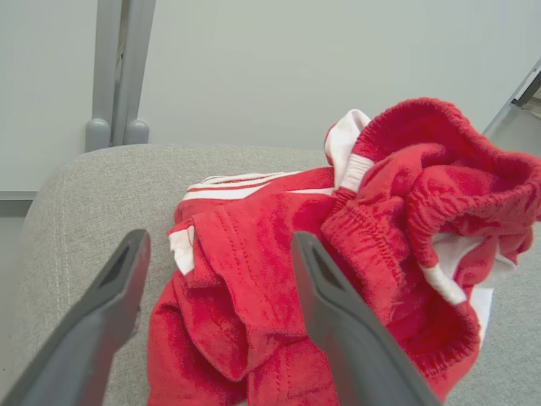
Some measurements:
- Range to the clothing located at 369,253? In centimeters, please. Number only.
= 12.2
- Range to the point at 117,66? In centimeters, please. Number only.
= 52.7
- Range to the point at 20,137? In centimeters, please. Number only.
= 51.3
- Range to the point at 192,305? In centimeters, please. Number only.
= 15.2
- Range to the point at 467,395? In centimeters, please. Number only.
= 23.5
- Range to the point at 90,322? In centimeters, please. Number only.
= 6.9
